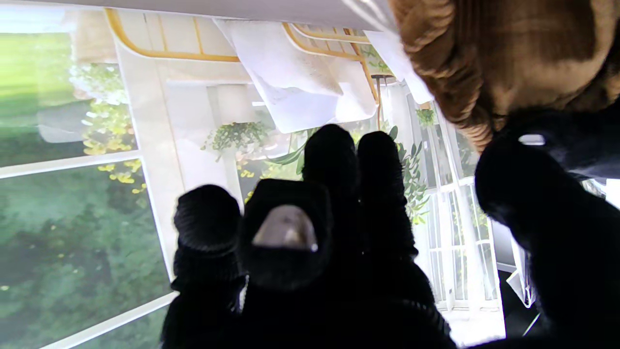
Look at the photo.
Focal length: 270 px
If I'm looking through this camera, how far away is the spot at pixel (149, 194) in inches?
Looks like 15.0 inches.
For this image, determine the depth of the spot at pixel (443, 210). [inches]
Roughly 33.5 inches from the viewpoint.
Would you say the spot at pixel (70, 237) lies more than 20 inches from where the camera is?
Nope
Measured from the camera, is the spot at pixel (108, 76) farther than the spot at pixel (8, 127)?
Yep
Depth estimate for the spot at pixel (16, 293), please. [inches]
About 11.7 inches.
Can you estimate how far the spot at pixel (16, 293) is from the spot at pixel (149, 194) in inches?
My estimate is 6.8 inches.
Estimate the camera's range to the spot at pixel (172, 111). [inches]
15.9 inches or so.
